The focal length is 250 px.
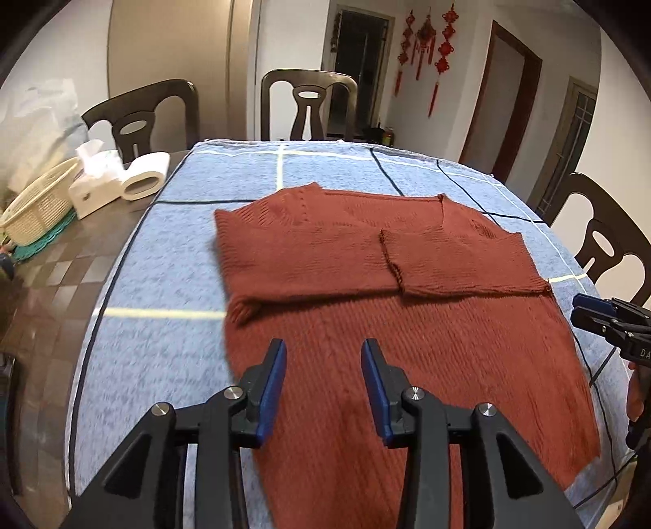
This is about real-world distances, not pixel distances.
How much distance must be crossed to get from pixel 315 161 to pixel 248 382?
1.221 feet

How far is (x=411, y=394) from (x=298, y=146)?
429 mm

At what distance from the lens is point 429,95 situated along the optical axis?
6.334 ft

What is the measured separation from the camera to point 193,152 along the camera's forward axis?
34.8 cm

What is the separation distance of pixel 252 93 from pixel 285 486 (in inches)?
45.21

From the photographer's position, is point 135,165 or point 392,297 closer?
point 392,297

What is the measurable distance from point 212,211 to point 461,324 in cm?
26.8

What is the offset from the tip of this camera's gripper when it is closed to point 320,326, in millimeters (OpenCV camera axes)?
(-1, -3, 34)

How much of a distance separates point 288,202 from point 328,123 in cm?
372.1

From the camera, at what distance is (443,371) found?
0.488 ft

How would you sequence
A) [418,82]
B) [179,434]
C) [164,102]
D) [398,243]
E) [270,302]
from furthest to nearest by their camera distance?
[418,82]
[164,102]
[398,243]
[270,302]
[179,434]

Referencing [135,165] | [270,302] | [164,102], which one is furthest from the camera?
[164,102]

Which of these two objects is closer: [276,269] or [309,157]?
[276,269]

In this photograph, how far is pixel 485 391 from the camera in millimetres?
137

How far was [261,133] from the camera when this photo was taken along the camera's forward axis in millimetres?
874

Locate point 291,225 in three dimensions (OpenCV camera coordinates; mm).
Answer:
(-29, -52, 236)

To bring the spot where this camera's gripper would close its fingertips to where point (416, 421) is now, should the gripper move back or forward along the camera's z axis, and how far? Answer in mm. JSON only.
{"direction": "back", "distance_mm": 65}

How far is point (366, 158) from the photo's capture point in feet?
1.328

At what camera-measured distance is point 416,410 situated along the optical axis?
6.8 cm

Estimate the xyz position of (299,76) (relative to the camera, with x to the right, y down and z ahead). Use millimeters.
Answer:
(-88, -814, 760)

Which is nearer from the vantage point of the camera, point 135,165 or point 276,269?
point 276,269

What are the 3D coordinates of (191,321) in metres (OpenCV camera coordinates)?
(-0.093, 0.030, 0.160)

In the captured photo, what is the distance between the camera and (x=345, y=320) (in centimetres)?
17.0

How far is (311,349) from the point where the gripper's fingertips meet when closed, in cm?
2.6

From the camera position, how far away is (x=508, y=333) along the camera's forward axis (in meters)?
0.174

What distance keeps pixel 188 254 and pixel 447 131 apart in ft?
8.275

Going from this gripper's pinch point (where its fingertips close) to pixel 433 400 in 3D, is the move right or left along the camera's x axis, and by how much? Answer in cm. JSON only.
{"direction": "right", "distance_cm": 3.8}
